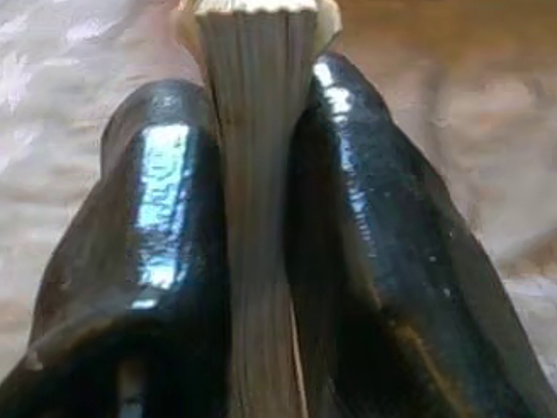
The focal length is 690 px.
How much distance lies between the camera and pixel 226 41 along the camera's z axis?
72 millimetres

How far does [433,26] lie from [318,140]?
0.509 metres

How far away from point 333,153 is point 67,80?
0.545m

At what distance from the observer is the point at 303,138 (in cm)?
7.5

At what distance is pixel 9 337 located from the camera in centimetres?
37.9

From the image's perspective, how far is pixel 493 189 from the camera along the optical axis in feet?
1.354

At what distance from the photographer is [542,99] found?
1.526 ft

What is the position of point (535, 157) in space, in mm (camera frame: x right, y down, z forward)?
(157, -33, 426)

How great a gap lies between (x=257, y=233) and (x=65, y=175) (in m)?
0.424

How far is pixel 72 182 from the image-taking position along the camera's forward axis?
47.0 cm

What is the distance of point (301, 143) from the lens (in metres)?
0.075

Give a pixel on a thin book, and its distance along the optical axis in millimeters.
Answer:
[252, 77], 73 millimeters

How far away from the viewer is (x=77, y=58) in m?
0.594

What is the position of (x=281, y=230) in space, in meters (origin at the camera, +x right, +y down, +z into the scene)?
(0.000, 0.002, 0.082)

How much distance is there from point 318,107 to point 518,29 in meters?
0.501
